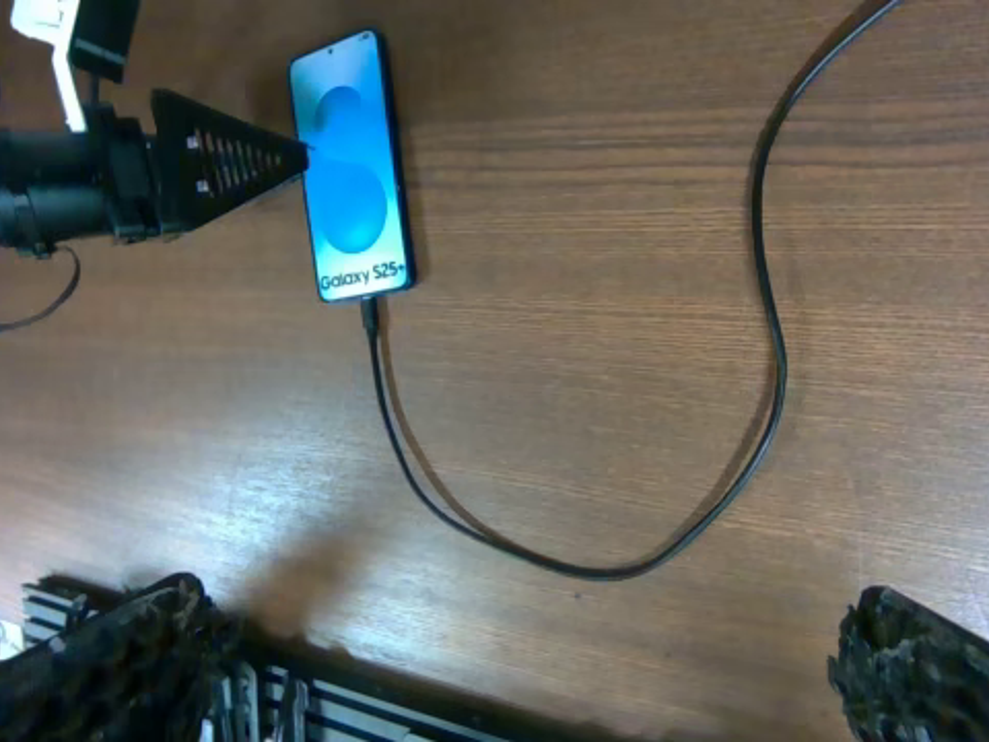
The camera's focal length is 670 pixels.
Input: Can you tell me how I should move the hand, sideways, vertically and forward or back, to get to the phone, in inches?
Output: left by 4.8 in, then up by 1.3 in, then forward by 14.5 in
